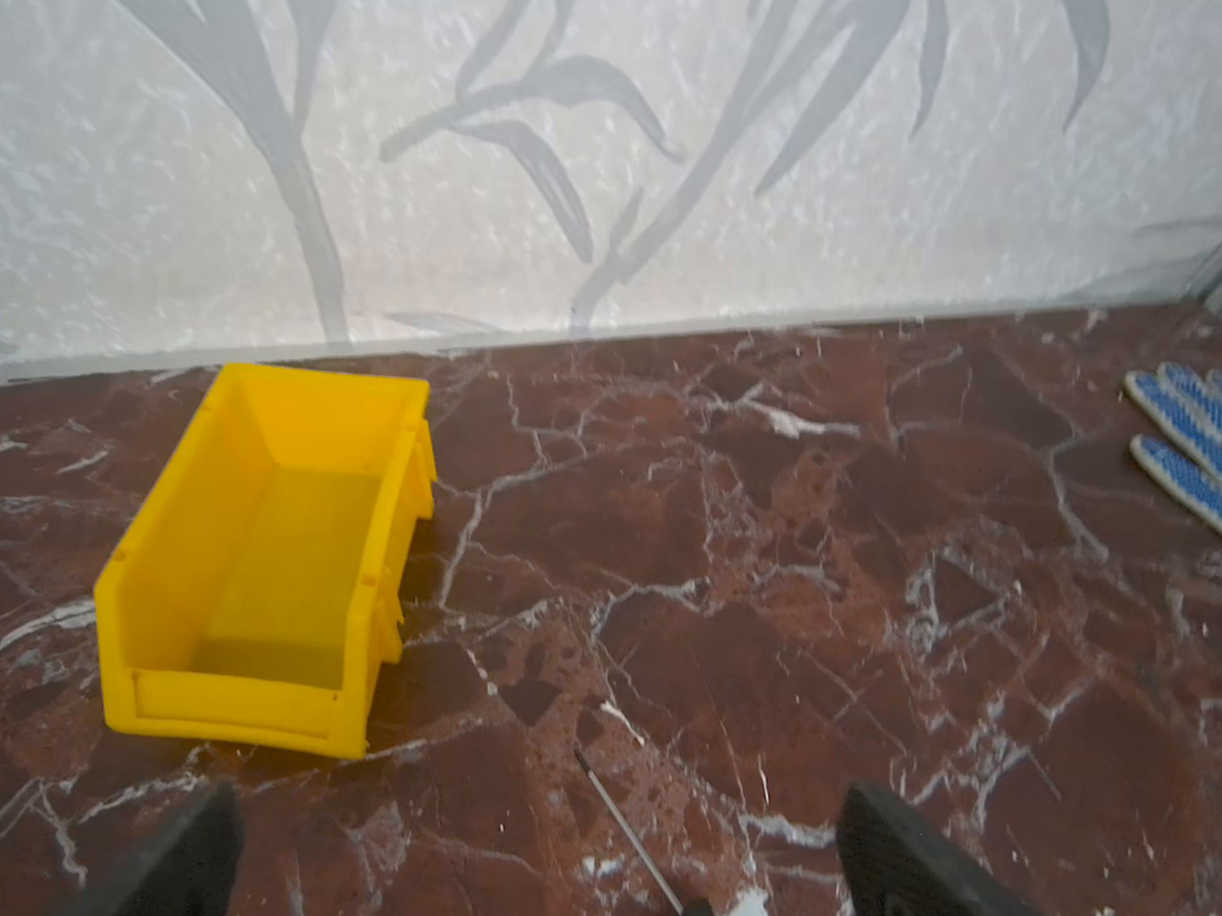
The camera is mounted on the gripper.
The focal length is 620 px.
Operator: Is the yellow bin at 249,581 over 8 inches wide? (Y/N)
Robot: N
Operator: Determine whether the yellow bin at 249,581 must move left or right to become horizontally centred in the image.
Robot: right
